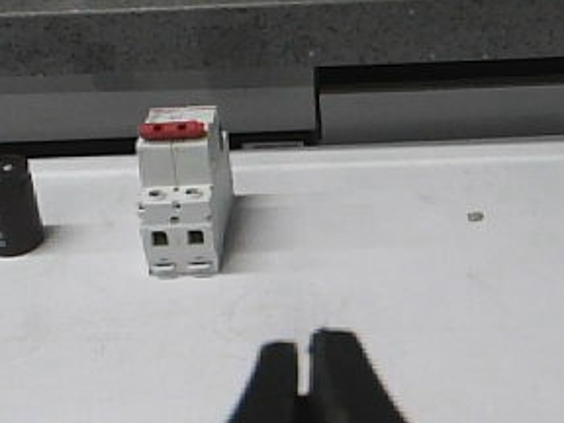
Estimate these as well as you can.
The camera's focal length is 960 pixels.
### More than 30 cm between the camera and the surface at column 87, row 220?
yep

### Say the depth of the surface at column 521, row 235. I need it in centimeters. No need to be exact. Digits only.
49

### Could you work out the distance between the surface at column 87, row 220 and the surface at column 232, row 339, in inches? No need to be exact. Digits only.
6

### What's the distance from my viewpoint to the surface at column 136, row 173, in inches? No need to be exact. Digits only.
23

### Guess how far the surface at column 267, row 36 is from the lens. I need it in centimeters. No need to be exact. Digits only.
55

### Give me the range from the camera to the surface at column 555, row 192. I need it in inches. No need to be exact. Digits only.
20

